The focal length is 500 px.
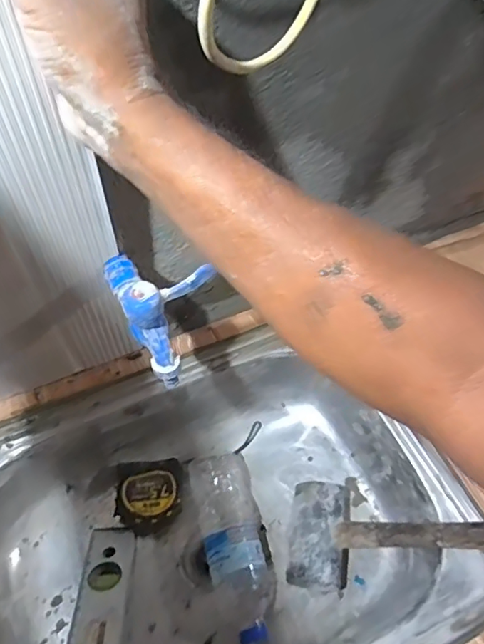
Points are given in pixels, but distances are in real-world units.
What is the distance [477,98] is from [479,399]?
48.2cm

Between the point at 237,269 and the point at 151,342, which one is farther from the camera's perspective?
the point at 151,342

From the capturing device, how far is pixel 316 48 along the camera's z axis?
43.2 centimetres

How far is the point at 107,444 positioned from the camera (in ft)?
2.145

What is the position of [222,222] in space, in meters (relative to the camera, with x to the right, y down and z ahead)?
(-0.010, -0.053, 0.270)

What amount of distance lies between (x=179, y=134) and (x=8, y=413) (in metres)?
0.456

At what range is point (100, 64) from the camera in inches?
9.84

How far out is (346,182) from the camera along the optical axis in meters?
0.599

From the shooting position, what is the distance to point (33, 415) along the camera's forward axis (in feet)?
1.917

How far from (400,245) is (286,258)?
65 millimetres

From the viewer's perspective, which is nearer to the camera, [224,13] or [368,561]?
[224,13]

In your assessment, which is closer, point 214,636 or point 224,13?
point 224,13

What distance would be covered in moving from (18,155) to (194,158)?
6.28 inches

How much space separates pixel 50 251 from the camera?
441mm

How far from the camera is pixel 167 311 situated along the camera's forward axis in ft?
2.197

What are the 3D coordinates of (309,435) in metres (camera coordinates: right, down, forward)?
(0.098, 0.163, 0.717)

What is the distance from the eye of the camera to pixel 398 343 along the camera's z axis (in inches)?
10.09

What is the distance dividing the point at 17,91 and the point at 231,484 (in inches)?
18.88

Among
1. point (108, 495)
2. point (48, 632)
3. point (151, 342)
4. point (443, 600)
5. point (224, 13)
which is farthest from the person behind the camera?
point (108, 495)

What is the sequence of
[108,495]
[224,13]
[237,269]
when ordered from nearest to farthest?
[237,269] → [224,13] → [108,495]

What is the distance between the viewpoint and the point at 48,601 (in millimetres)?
594

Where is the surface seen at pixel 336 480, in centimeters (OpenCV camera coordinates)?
(12.9, 21.5, 67.6)

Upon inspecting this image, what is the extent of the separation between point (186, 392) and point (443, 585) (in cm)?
35.5
